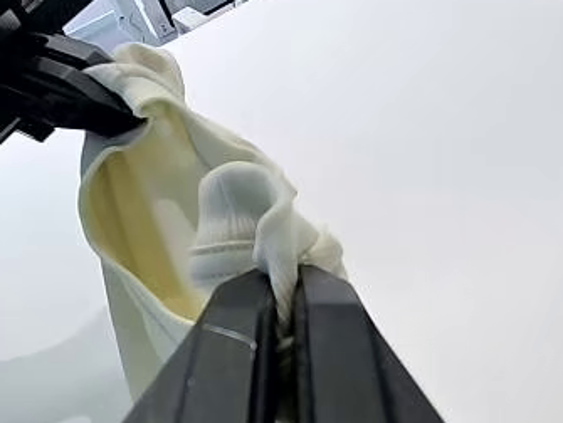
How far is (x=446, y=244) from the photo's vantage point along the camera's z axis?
0.315 metres

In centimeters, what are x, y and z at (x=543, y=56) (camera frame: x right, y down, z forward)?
(22.1, -13.0, 43.7)

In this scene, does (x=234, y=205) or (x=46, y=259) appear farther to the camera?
(x=46, y=259)

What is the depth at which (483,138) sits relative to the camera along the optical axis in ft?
1.255

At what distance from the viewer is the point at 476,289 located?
28.1 cm

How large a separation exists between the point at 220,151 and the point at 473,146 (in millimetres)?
285

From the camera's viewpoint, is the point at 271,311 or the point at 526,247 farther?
the point at 526,247

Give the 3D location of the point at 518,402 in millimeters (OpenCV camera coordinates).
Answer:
(108, 87, 226)

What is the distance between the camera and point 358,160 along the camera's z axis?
1.366 feet

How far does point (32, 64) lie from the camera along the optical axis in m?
0.240

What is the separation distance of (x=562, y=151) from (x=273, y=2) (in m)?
0.568

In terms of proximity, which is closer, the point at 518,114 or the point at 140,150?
the point at 140,150

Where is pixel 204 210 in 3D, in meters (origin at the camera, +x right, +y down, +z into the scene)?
(-0.016, 0.000, 0.105)

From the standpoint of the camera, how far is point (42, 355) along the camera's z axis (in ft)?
1.187

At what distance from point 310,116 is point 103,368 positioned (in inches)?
11.53

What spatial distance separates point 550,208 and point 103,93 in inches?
10.19

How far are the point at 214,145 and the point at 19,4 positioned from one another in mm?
167

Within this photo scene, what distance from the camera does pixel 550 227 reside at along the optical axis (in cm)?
29.7

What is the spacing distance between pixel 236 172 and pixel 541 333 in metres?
0.213

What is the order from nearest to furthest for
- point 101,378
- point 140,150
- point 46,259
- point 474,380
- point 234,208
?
1. point 234,208
2. point 140,150
3. point 474,380
4. point 101,378
5. point 46,259

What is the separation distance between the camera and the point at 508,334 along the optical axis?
0.832ft

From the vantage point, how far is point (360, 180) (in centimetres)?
39.4

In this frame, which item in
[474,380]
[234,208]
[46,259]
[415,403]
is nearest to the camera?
[415,403]
